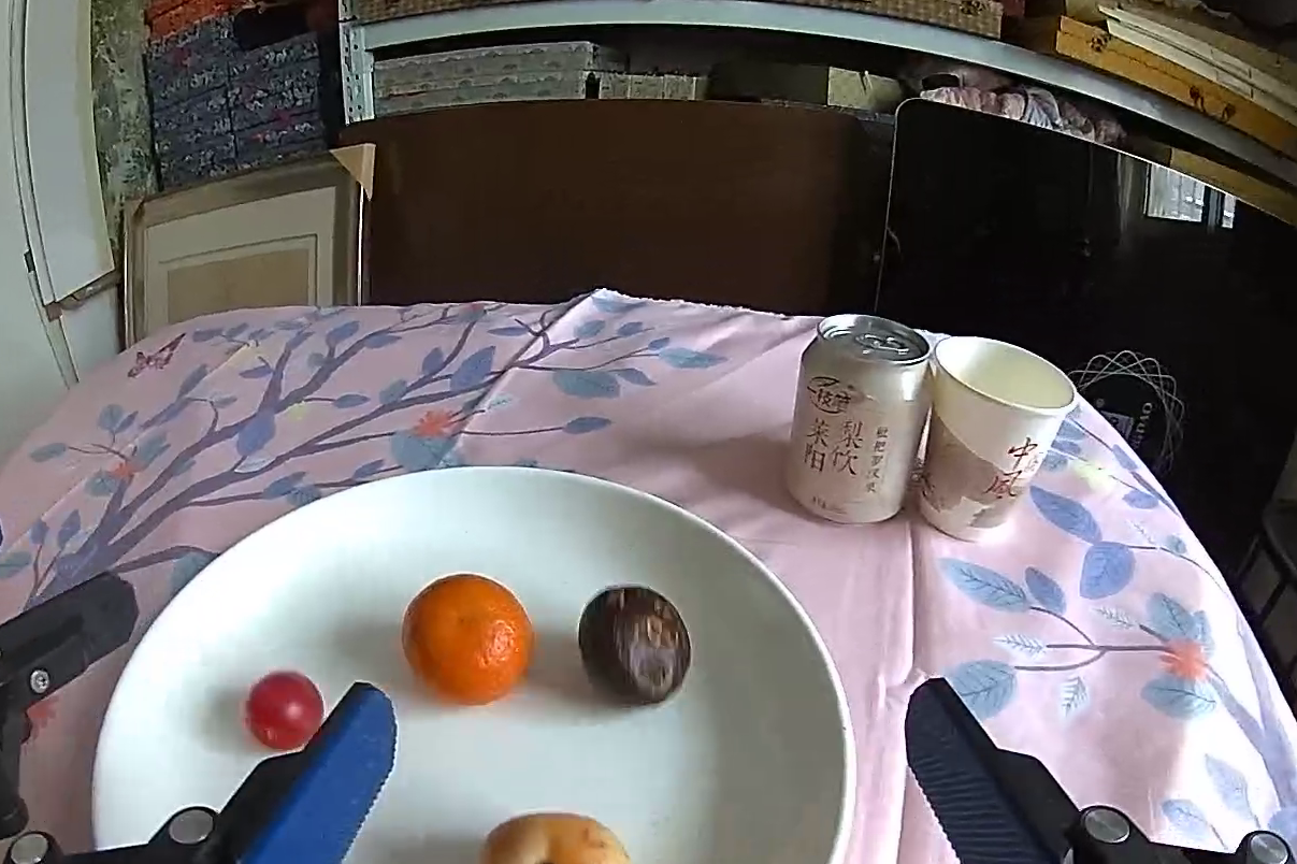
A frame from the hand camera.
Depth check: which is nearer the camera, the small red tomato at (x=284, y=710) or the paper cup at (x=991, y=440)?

the small red tomato

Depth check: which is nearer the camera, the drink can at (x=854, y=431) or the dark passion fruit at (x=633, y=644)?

the dark passion fruit

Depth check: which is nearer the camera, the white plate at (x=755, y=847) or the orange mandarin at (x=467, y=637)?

the white plate

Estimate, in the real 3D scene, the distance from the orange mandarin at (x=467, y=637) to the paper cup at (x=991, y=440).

approx. 9.0 in

